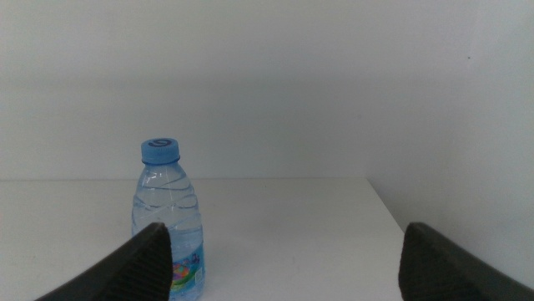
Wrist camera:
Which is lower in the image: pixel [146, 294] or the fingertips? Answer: In the image, pixel [146, 294] appears lower than the fingertips.
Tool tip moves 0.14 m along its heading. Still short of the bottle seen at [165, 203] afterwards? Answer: Yes.
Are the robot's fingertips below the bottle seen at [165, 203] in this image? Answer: Yes.
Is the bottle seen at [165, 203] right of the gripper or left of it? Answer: It's left for the bottle seen at [165, 203].
